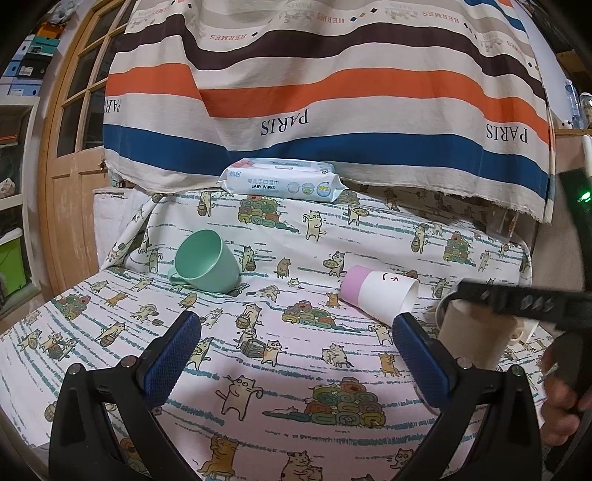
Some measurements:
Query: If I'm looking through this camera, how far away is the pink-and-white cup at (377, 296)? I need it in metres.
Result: 0.301 metres
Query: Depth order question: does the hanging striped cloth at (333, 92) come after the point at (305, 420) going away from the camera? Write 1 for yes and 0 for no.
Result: 1
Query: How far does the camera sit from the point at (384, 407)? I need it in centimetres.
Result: 16.8 centimetres
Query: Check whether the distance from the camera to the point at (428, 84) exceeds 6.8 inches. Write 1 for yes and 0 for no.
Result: 1
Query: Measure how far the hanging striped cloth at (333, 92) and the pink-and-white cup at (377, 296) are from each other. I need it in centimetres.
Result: 38.4 centimetres
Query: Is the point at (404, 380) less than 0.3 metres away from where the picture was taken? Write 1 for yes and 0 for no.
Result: 1
